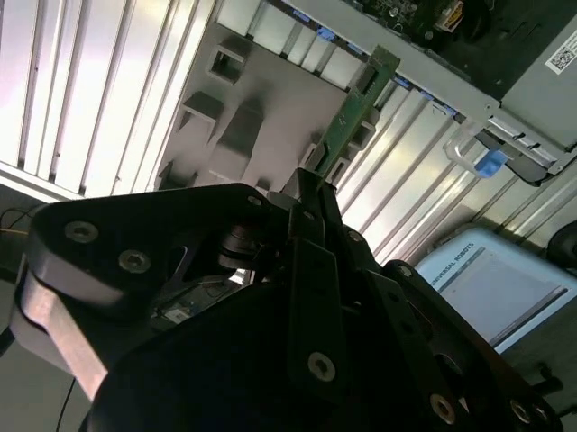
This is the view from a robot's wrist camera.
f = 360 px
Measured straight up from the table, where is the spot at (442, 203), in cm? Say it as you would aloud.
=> zero centimetres
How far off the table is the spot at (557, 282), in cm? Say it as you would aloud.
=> three centimetres
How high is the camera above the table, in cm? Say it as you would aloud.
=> forty centimetres
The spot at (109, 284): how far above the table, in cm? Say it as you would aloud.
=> thirty-six centimetres
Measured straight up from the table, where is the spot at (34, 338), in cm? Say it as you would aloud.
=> thirty-five centimetres
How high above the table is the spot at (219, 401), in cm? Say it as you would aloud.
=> thirty-seven centimetres
